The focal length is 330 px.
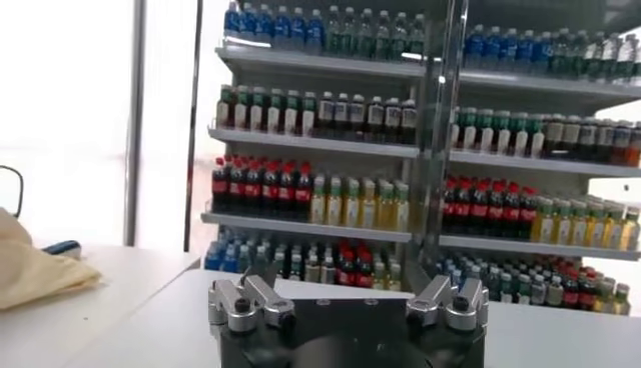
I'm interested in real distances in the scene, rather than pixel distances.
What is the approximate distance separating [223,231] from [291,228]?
1.657ft

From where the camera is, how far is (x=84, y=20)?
1.98m

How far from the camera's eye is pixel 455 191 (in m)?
1.42

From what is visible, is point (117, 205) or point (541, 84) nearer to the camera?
point (541, 84)

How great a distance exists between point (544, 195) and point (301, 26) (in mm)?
1338

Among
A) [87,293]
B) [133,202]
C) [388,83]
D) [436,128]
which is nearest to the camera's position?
[87,293]

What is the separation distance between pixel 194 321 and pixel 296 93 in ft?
3.75

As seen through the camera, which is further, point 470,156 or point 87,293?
point 470,156

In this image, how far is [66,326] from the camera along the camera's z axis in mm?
398

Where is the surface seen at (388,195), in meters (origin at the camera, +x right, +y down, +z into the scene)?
(0.289, 0.026, 1.421)

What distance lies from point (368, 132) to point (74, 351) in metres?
1.25

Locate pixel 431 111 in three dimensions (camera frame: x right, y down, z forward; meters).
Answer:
(0.448, -0.316, 1.338)

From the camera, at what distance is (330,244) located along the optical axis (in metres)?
1.62

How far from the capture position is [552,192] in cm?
166.1

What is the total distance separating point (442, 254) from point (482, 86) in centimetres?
80.8

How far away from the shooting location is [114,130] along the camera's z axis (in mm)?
2060

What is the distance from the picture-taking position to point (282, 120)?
1424 mm

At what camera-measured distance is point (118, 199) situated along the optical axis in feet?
6.85

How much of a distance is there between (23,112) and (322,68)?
1.94 m

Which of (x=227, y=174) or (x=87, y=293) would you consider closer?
(x=87, y=293)

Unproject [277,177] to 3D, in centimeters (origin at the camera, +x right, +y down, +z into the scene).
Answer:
(-18.3, -5.1, 141.6)

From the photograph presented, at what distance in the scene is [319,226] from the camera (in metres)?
1.38

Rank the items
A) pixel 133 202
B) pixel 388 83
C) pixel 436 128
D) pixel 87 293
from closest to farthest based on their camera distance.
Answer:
pixel 87 293
pixel 436 128
pixel 388 83
pixel 133 202
